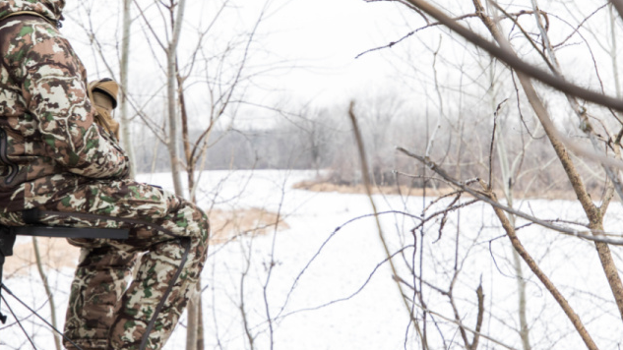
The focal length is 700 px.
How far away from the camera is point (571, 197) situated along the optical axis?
1402cm

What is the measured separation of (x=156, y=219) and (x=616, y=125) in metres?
8.73

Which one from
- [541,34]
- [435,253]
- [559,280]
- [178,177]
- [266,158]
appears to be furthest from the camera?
[559,280]

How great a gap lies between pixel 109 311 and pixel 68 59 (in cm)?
88

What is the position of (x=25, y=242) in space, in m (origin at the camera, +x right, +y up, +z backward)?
(-6.70, -1.57, -17.07)

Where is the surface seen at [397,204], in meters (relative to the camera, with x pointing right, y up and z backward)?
(1.72, -0.57, -13.92)

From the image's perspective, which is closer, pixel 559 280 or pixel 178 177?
pixel 178 177

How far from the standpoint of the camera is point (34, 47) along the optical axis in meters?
2.15

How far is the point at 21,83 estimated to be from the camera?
2.13 metres

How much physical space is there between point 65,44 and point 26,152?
0.35 meters

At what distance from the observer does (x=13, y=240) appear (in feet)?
7.60

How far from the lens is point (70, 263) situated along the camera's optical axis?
15.7 metres

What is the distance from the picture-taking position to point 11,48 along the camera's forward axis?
2135mm

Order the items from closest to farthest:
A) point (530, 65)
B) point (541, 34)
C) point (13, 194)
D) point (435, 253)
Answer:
point (530, 65), point (541, 34), point (13, 194), point (435, 253)

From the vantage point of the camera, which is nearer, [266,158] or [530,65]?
[530,65]

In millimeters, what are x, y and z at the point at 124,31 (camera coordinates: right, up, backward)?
(-1719, 1328, -6587)

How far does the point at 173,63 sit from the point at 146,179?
3.46 meters

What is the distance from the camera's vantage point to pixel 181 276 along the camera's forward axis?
8.08 feet

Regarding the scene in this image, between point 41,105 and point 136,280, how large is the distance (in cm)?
68

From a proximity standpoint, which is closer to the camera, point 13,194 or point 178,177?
point 13,194

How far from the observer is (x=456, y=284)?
515 inches

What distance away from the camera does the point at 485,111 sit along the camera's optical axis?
1007 centimetres

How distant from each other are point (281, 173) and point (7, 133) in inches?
264
